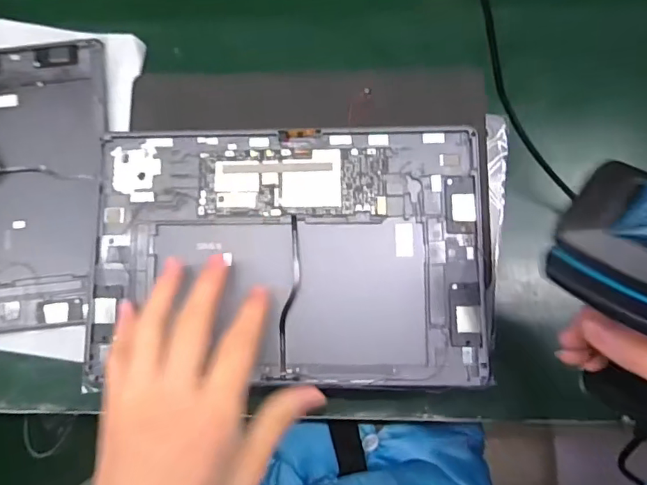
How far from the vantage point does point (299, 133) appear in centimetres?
33.9

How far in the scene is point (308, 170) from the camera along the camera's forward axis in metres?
0.339

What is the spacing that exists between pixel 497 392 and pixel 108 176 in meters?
0.337

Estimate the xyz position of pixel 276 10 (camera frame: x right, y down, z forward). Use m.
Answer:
(-0.046, -0.230, 0.501)

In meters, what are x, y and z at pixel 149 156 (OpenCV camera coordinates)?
(-0.120, -0.059, 0.345)

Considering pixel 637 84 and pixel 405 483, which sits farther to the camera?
pixel 637 84

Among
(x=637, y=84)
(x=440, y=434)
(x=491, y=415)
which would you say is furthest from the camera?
(x=637, y=84)

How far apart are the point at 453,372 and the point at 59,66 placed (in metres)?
0.421

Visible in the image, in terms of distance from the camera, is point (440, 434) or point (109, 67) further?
point (440, 434)

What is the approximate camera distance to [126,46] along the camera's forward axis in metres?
0.450

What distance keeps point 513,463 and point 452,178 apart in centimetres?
93.7

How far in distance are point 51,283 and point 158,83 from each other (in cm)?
19.3

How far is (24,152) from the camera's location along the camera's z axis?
0.438 metres

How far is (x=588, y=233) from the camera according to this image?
22.3 centimetres

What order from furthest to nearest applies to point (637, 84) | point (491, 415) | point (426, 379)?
point (637, 84), point (491, 415), point (426, 379)

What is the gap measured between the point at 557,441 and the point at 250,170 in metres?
0.902

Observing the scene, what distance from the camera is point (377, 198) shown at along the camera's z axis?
1.102 ft

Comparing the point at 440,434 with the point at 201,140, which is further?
the point at 440,434

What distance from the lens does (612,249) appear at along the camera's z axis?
217 mm

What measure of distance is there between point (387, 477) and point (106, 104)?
1.303 feet

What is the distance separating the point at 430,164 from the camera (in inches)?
13.41

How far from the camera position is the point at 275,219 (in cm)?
33.7

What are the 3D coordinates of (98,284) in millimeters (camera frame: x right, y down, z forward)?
(-149, 28, 330)
